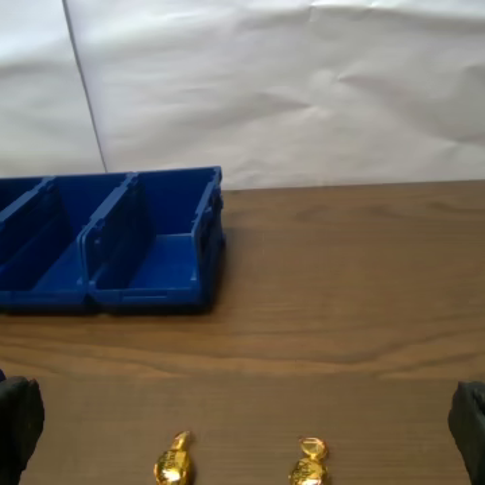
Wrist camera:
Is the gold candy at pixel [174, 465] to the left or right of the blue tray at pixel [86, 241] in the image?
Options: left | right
right

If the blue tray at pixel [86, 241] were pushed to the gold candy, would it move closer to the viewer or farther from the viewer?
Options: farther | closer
closer

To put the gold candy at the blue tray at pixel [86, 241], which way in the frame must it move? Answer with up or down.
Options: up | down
up

